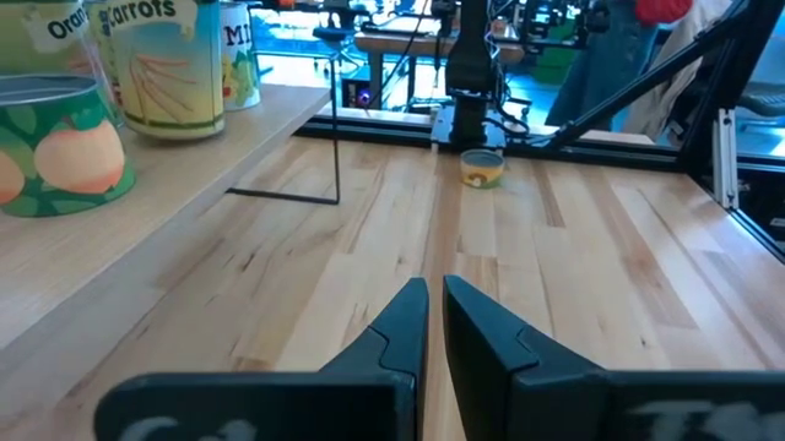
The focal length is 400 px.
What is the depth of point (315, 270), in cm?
40.6
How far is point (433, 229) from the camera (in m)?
0.478
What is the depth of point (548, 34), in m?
1.896
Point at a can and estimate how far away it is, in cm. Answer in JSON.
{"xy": [66, 172], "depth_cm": 18.7}
